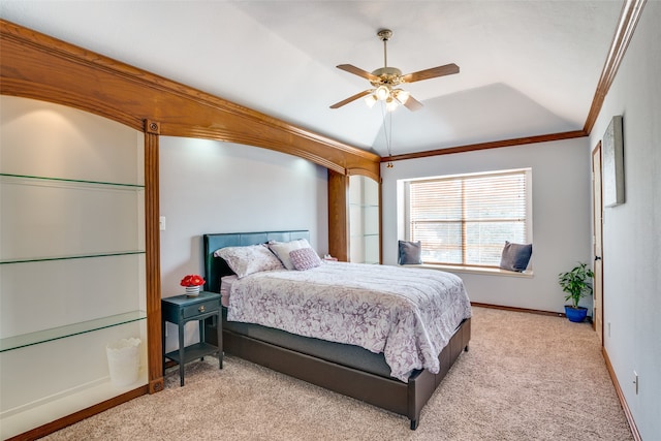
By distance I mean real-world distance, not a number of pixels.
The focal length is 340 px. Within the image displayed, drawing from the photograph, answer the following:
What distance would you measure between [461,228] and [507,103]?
215 centimetres

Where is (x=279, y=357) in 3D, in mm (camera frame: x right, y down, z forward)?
(-434, 1166, 2918)

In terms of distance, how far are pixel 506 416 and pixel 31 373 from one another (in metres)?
3.27

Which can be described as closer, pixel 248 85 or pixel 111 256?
pixel 111 256

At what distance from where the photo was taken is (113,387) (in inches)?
102

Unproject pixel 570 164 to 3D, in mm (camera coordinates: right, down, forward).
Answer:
(3201, -744, 4582)

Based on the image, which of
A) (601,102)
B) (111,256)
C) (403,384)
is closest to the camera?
(403,384)

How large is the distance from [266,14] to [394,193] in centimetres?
394

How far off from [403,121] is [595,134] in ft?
7.77

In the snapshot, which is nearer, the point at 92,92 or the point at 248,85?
the point at 92,92

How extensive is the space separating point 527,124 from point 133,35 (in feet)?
15.2

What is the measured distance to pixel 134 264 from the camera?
275 centimetres

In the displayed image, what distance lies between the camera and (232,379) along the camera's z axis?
9.53 ft

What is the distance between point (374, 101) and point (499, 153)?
2.97m

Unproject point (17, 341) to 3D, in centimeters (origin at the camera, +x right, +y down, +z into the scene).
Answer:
(-203, 78, 223)

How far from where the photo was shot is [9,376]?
2.28m

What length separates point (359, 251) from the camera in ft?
19.2

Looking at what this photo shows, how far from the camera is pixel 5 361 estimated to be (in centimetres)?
226

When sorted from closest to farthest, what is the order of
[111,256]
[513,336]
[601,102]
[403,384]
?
[403,384], [111,256], [601,102], [513,336]

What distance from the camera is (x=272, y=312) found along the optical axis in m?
2.97

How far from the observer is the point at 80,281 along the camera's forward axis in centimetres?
259

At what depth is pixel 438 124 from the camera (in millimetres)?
5070
